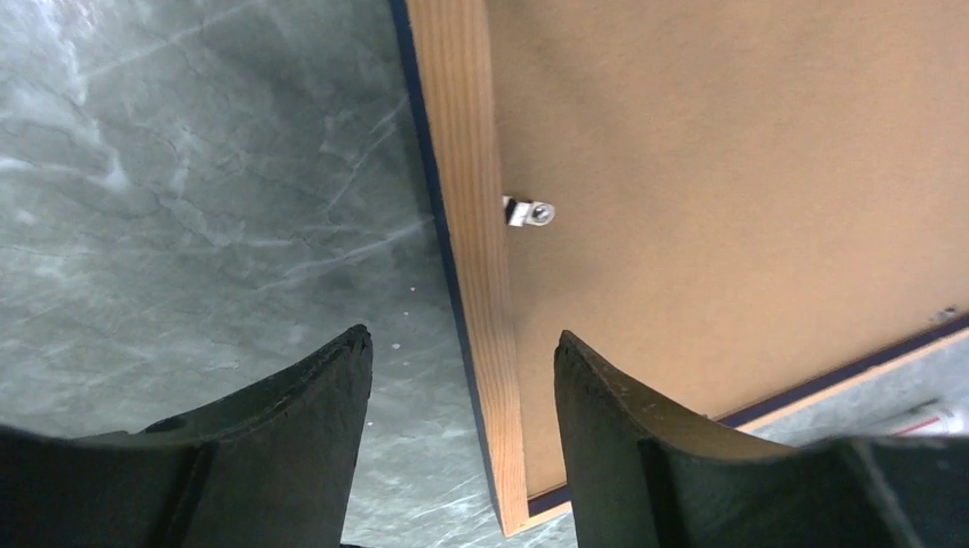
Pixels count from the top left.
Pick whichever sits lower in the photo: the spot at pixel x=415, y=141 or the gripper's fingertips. the gripper's fingertips
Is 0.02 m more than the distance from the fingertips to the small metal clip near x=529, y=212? no
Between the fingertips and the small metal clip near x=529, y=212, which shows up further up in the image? the small metal clip near x=529, y=212
